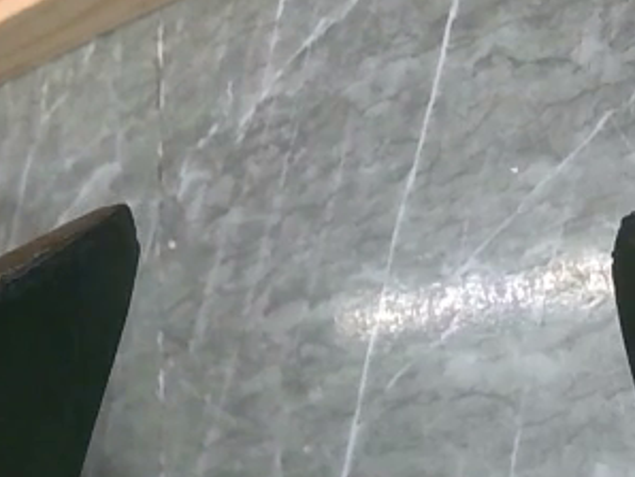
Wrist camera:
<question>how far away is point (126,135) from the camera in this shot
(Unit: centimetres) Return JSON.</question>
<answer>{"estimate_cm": 49.9}</answer>
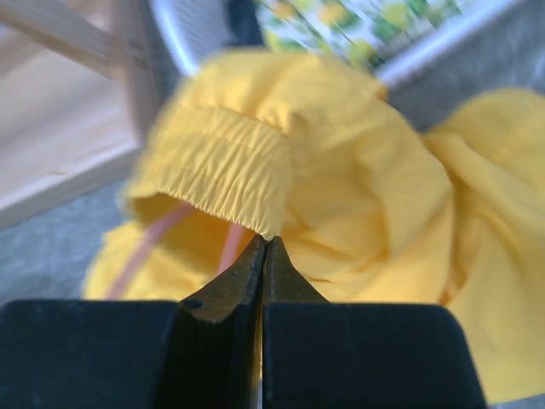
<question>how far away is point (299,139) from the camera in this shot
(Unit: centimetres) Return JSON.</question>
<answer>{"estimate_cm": 16.3}</answer>
